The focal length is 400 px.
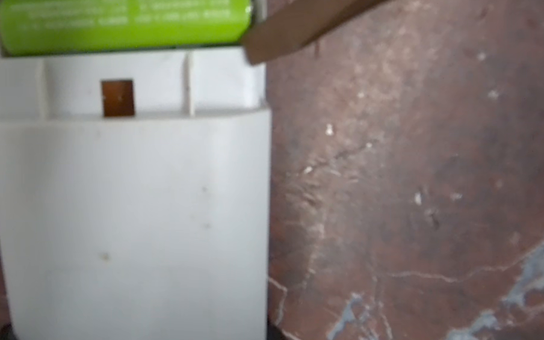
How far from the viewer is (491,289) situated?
0.110 m

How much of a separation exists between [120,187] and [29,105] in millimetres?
21

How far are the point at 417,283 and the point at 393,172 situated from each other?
0.084 ft

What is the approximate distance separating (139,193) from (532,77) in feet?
0.256

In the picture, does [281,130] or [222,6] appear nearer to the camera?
[222,6]

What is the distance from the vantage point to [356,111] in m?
0.091

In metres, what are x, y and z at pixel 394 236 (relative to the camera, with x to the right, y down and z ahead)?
(0.024, 0.013, 0.102)

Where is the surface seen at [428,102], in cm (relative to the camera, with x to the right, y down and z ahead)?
(2.9, -1.3, 9.3)

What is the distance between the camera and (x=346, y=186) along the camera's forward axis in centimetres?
9.6

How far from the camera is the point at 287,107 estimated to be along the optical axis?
0.088m

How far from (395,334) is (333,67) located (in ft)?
0.199

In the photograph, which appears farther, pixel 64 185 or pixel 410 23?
pixel 410 23

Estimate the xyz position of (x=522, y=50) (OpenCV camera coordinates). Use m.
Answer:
(0.045, -0.022, 0.093)

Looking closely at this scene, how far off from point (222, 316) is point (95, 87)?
4.7 centimetres

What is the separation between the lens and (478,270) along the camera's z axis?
108 mm

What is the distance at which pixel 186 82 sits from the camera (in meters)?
0.067

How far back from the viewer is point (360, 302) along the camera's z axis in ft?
0.348

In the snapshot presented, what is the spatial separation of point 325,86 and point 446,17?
2.5cm

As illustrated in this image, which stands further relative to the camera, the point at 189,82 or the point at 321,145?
the point at 321,145

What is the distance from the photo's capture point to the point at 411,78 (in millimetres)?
90

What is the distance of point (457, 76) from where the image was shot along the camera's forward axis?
9.2 cm
